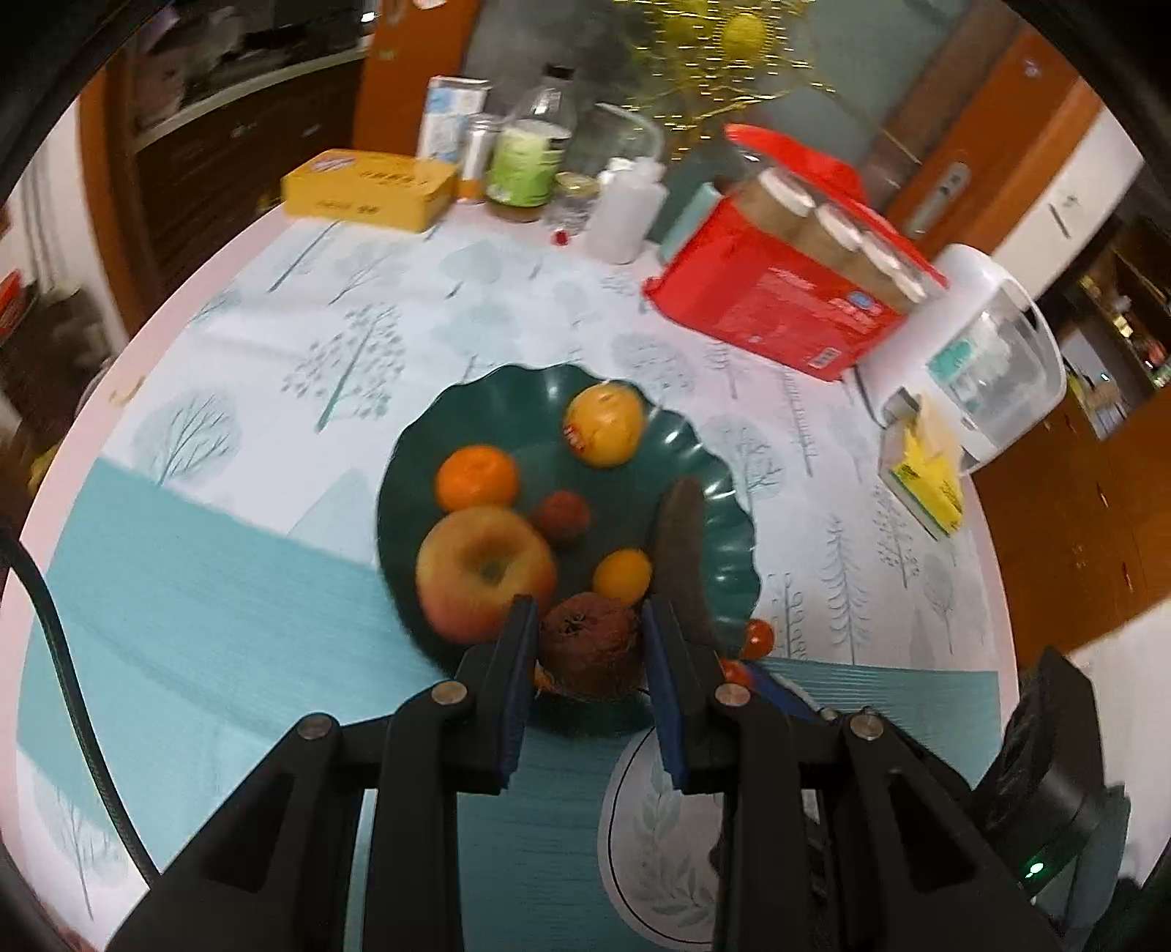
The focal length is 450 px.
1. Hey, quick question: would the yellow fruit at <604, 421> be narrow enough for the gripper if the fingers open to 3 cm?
No.
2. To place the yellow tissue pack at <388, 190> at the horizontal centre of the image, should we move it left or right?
right
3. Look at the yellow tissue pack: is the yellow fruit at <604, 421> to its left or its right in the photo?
right
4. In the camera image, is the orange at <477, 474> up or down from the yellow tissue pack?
down
